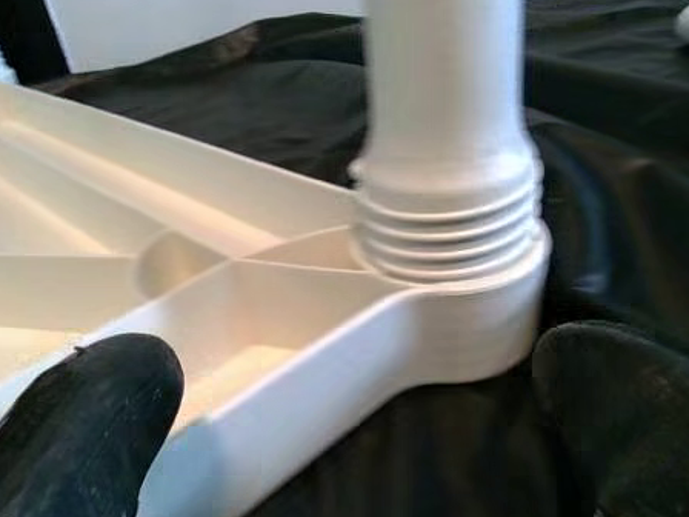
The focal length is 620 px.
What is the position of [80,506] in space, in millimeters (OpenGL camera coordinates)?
(-28, -26, -63)

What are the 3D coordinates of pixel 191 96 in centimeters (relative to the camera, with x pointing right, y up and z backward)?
(-11.2, 11.8, -45.7)

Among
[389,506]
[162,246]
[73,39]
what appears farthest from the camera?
[73,39]

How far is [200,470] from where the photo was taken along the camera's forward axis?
117mm

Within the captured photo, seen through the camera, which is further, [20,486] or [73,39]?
[73,39]

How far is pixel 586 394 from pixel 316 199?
0.426ft

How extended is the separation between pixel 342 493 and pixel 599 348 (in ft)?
0.231

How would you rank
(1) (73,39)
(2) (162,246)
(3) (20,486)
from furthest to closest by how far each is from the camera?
(1) (73,39), (2) (162,246), (3) (20,486)

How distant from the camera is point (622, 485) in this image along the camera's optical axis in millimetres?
77

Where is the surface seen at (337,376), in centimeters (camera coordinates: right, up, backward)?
(-0.2, -2.6, -13.7)

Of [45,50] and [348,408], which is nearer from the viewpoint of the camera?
[348,408]

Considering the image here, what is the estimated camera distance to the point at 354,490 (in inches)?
5.24

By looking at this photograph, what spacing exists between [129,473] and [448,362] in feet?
0.308

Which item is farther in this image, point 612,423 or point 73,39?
point 73,39

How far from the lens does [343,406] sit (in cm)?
14.1

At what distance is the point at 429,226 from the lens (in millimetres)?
142

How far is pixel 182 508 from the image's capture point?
11.6 centimetres

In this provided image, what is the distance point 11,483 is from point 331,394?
0.084 metres

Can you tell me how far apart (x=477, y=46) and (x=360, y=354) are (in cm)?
6.9

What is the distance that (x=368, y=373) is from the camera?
0.143 meters

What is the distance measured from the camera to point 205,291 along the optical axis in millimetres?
166

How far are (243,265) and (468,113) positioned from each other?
2.79 inches

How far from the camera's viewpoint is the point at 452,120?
13.5 cm
